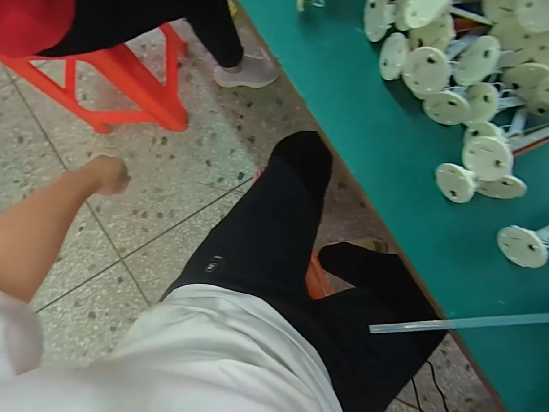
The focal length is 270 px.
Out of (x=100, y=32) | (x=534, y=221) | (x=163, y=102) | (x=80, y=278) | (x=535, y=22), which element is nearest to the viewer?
(x=535, y=22)

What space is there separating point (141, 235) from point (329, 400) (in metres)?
0.904

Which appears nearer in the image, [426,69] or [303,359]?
[426,69]

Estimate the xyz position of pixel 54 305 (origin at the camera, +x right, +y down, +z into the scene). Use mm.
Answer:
(-847, 383, 1019)

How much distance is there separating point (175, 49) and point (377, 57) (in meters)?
0.882

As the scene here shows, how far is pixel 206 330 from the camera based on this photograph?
11.69 inches

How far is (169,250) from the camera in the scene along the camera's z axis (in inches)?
40.11

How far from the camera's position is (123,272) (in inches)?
39.77

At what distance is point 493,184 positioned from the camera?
24.9cm

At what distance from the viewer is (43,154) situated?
104.1cm

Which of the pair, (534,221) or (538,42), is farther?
(534,221)

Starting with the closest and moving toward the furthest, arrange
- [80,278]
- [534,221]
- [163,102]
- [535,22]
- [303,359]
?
[535,22]
[534,221]
[303,359]
[163,102]
[80,278]

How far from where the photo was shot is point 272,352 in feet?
1.028

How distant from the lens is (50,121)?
104.2 centimetres

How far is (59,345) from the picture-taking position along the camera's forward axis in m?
1.002

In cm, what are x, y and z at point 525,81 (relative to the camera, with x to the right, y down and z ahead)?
(22.5, -11.1, 23.8)

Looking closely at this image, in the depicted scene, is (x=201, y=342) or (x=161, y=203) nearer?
(x=201, y=342)

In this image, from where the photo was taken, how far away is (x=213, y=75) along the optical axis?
3.438 feet

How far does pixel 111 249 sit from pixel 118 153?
373mm

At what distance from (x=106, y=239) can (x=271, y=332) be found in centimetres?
93.1

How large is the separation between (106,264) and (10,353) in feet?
3.297

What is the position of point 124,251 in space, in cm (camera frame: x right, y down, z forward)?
(-57.4, 17.4, 101.3)

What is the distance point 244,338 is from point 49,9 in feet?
1.930
